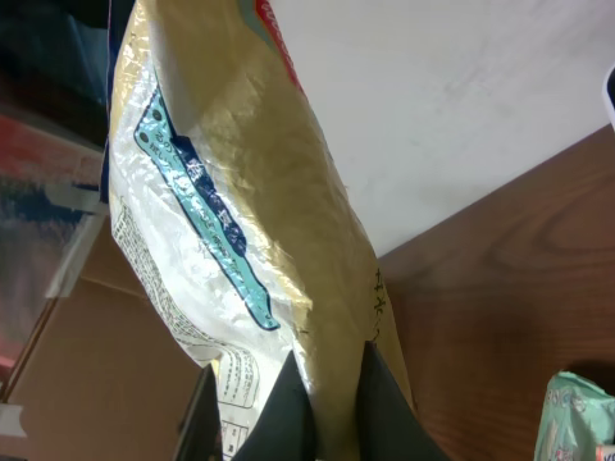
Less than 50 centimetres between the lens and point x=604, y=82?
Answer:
yes
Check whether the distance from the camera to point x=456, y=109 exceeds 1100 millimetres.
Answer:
no
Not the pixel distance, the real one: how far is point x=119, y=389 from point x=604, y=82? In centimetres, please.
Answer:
They're about 89.7 centimetres apart.
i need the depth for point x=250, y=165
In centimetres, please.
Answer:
Looks like 8.2 centimetres.
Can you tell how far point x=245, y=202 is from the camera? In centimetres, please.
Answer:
I'd say 8.1 centimetres.
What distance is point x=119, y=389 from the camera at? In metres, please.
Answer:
The camera is 0.826 metres from point x=119, y=389.
